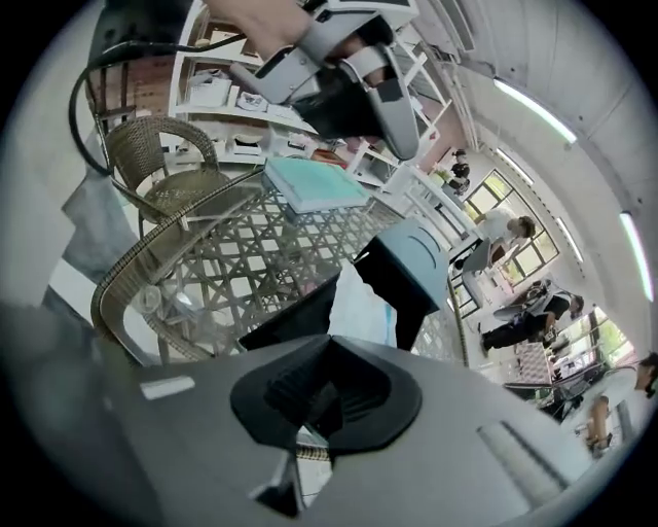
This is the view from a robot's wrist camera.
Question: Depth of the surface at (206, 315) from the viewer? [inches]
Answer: The camera is 5.5 inches from the surface at (206, 315).

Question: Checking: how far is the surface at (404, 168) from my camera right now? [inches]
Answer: Its depth is about 94.3 inches.

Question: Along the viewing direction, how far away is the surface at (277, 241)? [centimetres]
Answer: The depth is 24.5 centimetres.

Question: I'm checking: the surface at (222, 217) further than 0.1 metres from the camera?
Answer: Yep.

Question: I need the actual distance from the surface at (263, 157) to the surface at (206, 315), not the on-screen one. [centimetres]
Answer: About 163.8 centimetres.

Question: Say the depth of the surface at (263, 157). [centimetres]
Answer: About 128.2 centimetres from the camera.

